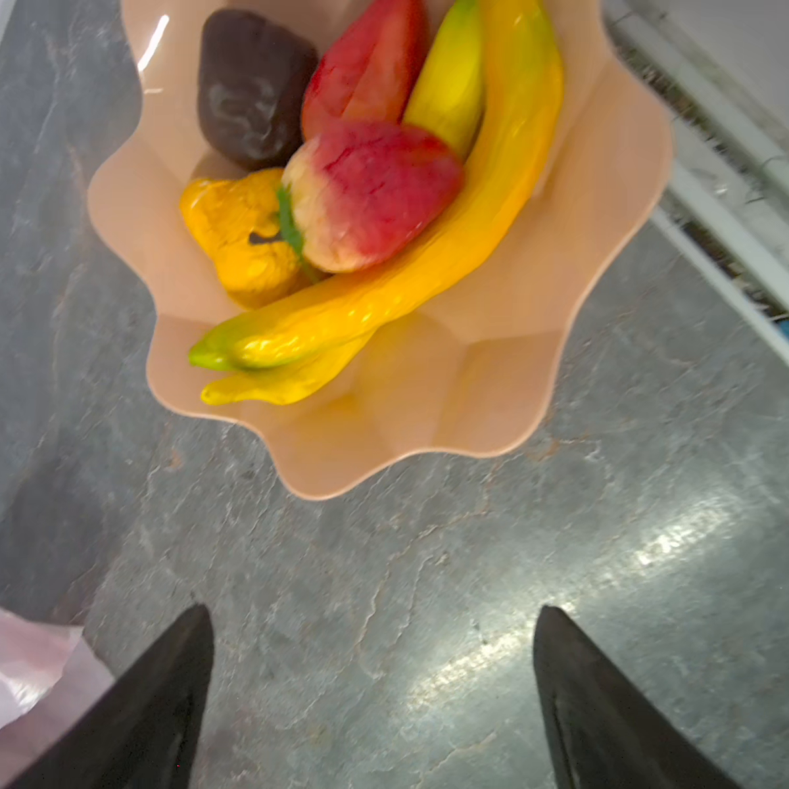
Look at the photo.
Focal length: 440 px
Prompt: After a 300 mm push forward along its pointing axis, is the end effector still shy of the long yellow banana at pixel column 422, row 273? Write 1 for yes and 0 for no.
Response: 0

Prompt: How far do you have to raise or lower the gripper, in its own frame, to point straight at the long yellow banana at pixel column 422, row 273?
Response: Shift 41 mm up.

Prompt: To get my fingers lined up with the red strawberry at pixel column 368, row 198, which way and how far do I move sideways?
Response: About 1 mm right.

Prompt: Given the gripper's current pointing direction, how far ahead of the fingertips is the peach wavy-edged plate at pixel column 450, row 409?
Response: That'd be 109 mm.

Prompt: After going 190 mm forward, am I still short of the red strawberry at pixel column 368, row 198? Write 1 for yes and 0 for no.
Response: 0

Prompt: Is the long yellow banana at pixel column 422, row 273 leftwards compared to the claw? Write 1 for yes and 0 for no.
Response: 0

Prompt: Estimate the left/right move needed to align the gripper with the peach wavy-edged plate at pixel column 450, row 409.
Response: Estimate: 38 mm right.

